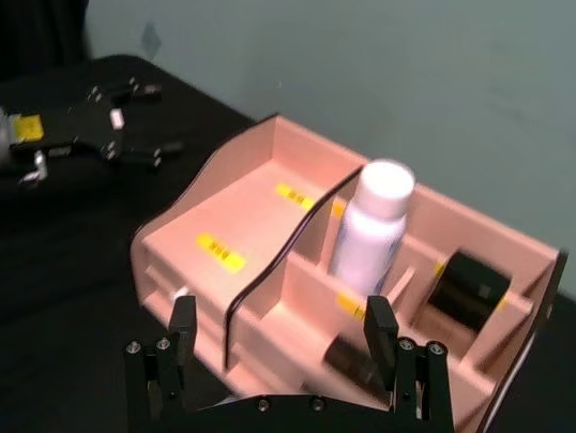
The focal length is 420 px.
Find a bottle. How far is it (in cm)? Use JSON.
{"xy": [373, 223], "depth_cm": 27.8}
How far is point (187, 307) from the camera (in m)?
0.154
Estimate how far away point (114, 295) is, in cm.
40.5
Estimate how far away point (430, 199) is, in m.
0.351
